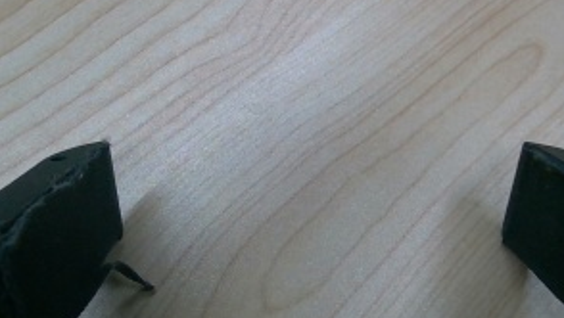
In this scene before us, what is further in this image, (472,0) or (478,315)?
(472,0)

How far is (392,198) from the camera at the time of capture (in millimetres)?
100

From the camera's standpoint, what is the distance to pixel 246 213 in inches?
3.87

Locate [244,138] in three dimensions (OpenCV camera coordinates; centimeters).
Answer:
(-1.0, -0.5, 10.7)

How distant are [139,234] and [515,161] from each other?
3.70 inches

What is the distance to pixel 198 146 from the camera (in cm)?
10.6

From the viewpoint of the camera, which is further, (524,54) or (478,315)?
(524,54)

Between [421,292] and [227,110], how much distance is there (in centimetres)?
6.5

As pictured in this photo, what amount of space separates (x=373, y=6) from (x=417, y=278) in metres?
0.08

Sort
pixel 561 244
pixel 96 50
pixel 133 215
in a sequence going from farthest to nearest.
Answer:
pixel 96 50 > pixel 133 215 > pixel 561 244

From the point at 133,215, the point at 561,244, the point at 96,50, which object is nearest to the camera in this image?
the point at 561,244

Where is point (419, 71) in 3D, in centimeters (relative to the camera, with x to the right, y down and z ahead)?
(3.8, -2.4, 11.6)

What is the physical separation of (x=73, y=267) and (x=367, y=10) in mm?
103

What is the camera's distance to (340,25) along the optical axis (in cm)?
12.2

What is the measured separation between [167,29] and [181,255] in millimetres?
66

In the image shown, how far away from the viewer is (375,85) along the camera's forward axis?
0.374 ft

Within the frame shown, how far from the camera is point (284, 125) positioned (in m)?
0.11

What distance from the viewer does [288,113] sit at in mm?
110

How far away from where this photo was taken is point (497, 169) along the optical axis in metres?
0.10

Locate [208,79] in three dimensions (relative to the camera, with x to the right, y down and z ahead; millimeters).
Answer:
(-20, -22, 114)

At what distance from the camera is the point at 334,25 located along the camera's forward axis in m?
0.12

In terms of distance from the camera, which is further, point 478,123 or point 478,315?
point 478,123
